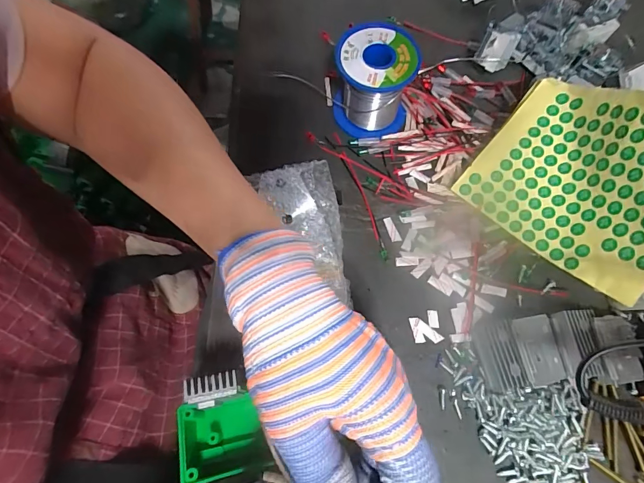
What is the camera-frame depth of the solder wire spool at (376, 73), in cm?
31.6
